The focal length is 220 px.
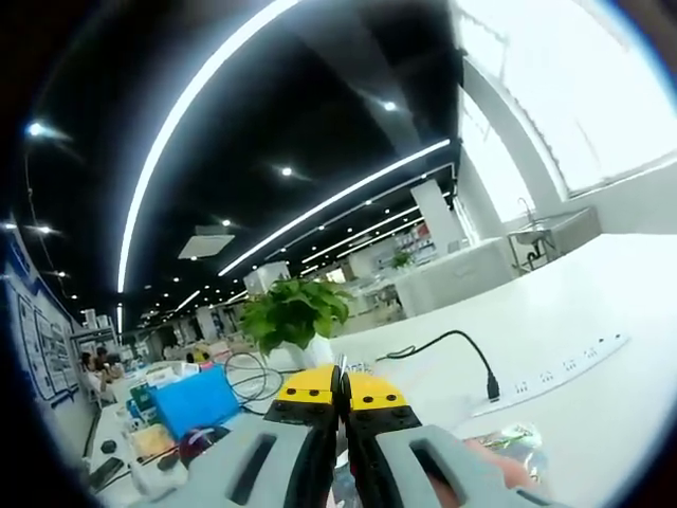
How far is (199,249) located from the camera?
351.7 centimetres

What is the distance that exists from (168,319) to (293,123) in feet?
19.099

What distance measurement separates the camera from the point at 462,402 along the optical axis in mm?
255

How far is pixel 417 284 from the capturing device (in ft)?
3.130

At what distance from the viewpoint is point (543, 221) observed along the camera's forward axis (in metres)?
1.610

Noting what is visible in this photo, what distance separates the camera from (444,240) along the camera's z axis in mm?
4669

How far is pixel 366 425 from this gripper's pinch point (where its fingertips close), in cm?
6.0

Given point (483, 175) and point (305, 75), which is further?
point (483, 175)

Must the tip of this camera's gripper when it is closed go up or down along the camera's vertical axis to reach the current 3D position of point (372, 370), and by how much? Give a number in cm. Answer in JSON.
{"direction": "down", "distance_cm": 21.8}

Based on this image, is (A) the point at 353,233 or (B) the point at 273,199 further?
(A) the point at 353,233

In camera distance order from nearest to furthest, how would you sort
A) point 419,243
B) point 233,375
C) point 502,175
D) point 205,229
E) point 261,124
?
point 233,375, point 261,124, point 502,175, point 205,229, point 419,243

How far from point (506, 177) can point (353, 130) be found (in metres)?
2.140

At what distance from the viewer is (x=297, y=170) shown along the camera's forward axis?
3.069m

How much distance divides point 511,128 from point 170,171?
147.20 inches

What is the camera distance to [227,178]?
2554mm

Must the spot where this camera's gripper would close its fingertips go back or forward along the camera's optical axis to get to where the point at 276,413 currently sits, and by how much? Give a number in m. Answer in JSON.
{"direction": "back", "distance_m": 0.056}

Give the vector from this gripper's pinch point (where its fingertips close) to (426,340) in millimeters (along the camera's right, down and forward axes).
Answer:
(195, 159, 438)

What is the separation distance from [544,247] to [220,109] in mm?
3497

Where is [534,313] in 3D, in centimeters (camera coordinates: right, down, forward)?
(41.5, 11.8, 37.3)

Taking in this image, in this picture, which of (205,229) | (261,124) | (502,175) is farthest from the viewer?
(205,229)

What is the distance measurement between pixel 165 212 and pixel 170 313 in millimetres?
3656

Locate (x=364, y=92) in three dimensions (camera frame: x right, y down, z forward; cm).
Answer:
(14.9, -193.0, 202.8)

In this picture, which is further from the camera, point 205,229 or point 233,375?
point 205,229

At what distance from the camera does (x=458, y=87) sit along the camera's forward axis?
204.6 centimetres

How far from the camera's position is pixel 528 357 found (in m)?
0.261

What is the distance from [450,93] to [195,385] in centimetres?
368.0

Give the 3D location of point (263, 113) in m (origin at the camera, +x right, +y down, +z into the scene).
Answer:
(-0.919, -1.558, 1.857)
